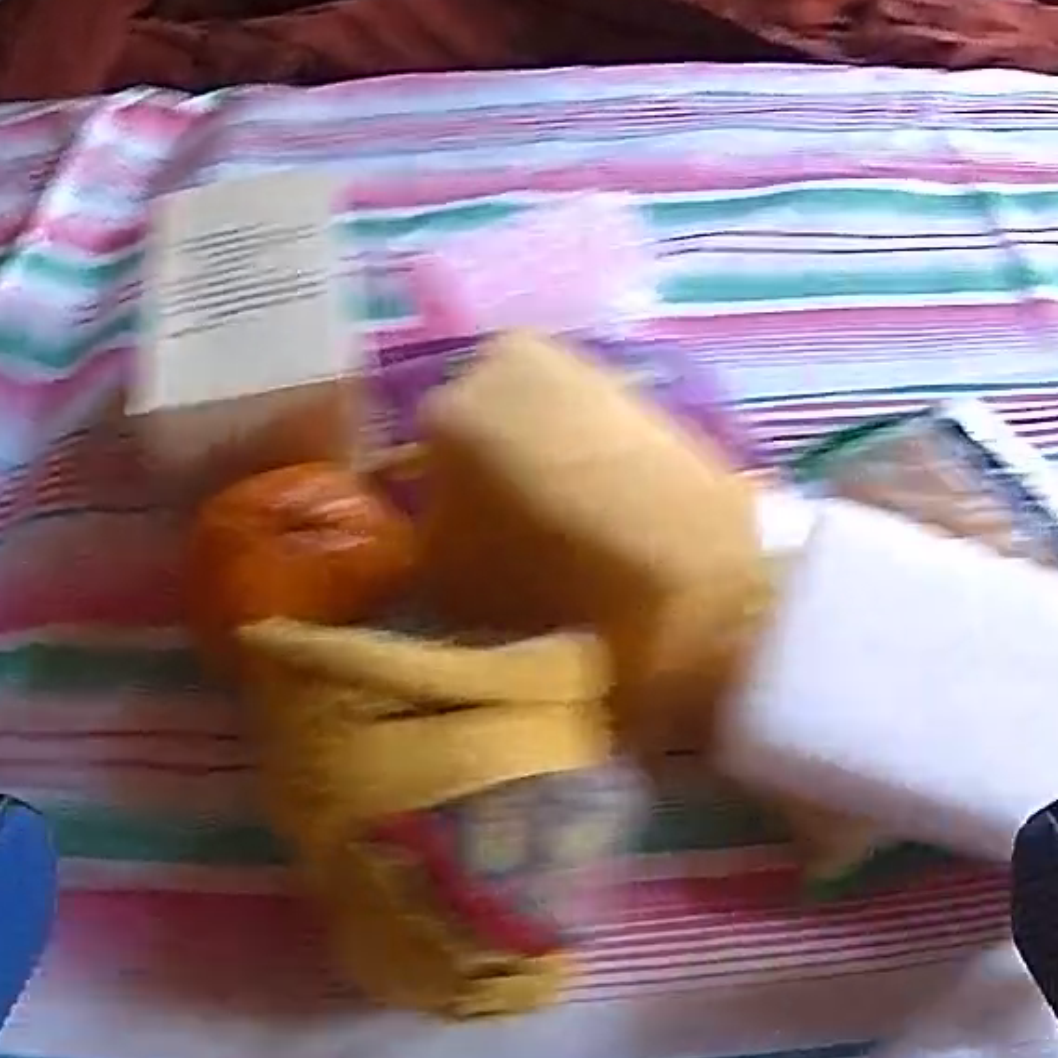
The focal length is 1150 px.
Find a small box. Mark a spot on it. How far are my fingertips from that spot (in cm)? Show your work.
Where the fingertips would meet: at (539, 783), depth ≈ 12.9 cm
Small box: at (251, 328), depth ≈ 25.9 cm
Ahead = object depth - fingertip depth = 25.9 - 12.9 = 13.0 cm
Right of the fingertips ≈ -6.6 cm
Down from the fingertips ≈ -6.9 cm
Distance = √(ahead² + right² + down²) = √(13.0² + (-6.6)² + (-6.9)²) = 16.1 cm
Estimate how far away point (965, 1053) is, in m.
0.159
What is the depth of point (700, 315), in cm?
34.1
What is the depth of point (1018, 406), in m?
0.308
